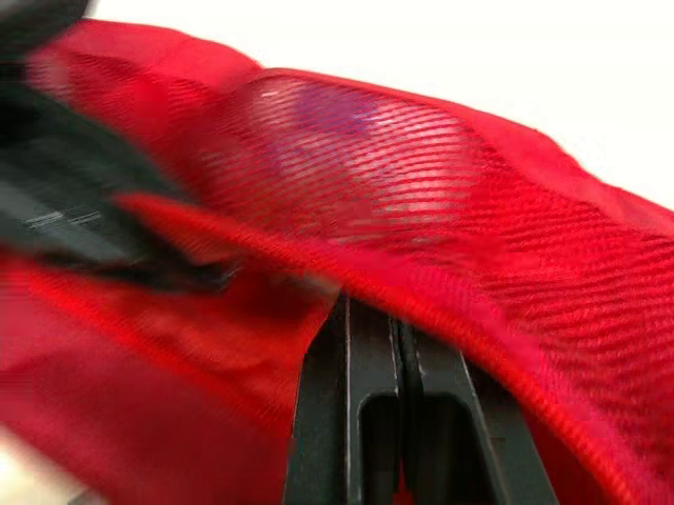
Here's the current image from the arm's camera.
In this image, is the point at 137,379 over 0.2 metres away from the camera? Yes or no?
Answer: no
